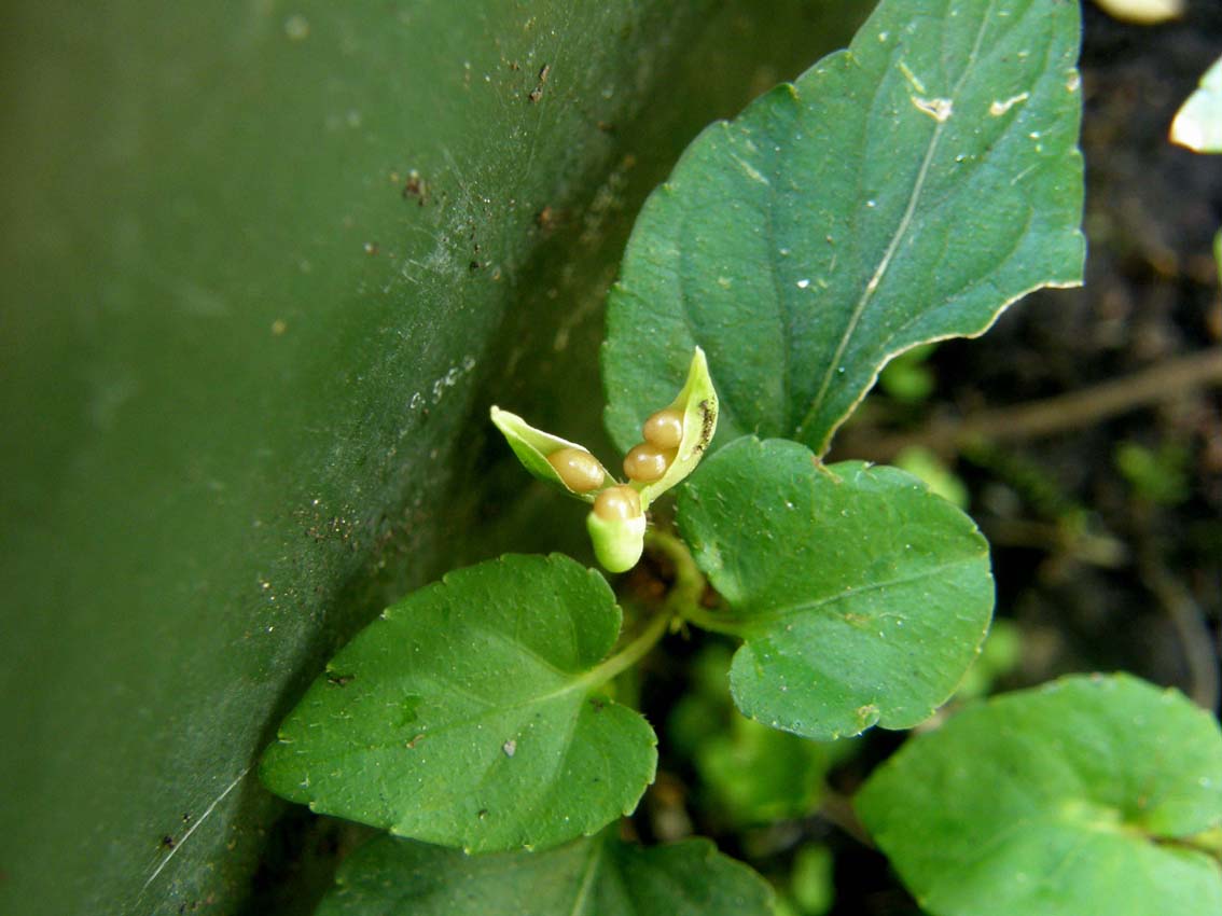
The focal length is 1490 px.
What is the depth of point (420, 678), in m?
0.08
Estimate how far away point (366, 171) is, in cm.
6.6
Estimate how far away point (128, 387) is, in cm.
5.9
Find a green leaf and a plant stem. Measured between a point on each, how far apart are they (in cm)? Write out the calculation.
Green leaf: pixel (473, 716), depth ≈ 7.9 cm
Plant stem: pixel (689, 585), depth ≈ 9.3 cm
Gap across the image ≈ 1.3 cm
Depth gap = 9.3 − 7.9 = 1.4 cm
Total distance = √(gap across the image² + depth gap²) = √(1.3² + 1.4²) = 1.9 cm
